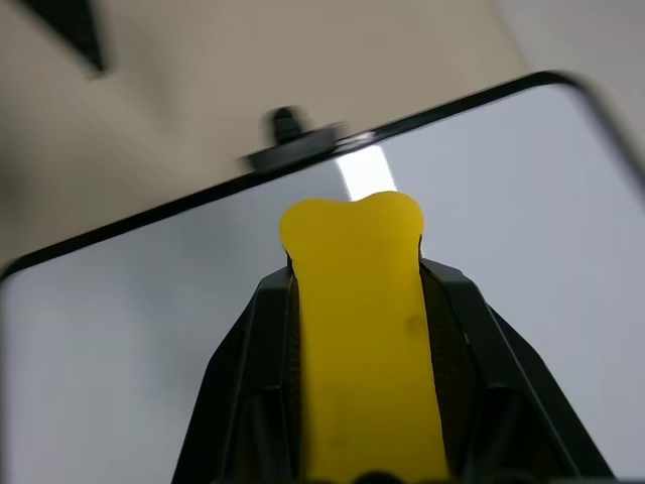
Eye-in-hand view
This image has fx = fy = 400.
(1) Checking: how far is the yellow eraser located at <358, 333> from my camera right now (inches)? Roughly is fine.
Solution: 3 in
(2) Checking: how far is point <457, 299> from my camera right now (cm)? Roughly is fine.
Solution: 8 cm
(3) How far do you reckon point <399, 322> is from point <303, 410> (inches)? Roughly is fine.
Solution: 1 in
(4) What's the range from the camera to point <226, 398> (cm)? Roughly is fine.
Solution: 6 cm
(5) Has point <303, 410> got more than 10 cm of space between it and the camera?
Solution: no
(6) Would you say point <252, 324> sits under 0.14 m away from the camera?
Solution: yes
